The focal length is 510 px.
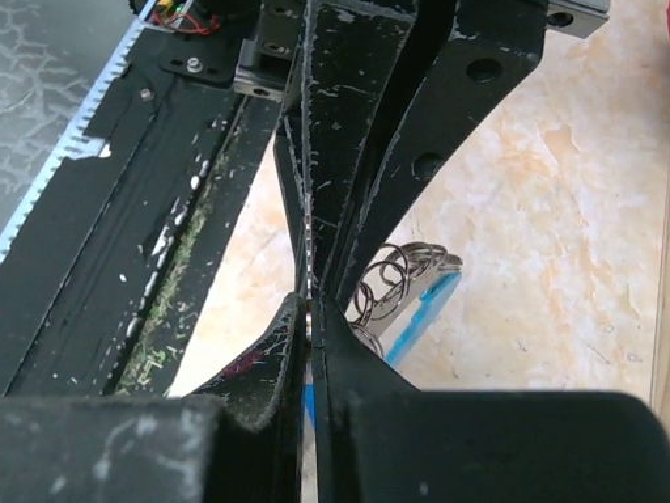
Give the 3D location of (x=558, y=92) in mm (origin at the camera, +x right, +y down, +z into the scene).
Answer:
(205, -146, 469)

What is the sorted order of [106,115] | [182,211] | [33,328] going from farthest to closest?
[106,115] > [182,211] > [33,328]

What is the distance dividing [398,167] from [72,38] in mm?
459

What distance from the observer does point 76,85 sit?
0.445 m

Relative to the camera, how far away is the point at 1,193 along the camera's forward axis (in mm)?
399

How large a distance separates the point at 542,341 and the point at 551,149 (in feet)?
0.562

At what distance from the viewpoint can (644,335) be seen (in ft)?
1.237

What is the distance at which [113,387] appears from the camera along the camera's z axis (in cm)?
35.5

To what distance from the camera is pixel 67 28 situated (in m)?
0.473

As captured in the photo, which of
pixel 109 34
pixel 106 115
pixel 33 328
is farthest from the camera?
pixel 109 34

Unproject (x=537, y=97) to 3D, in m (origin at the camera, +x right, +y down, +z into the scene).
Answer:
(0.184, -0.140, 0.465)

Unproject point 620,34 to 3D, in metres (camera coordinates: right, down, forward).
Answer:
(0.284, -0.215, 0.503)

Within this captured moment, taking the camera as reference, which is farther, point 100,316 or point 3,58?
point 3,58

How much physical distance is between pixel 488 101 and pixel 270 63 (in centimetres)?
8.6

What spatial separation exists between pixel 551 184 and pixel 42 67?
460 mm

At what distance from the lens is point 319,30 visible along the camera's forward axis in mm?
103

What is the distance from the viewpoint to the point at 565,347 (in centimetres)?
37.1

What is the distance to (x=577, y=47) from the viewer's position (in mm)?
493

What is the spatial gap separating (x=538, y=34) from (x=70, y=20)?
1.666ft

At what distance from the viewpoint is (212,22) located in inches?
18.67

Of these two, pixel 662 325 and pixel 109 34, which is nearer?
pixel 662 325

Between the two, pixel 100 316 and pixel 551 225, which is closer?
pixel 100 316

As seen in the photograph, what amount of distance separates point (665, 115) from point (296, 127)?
44.0 centimetres
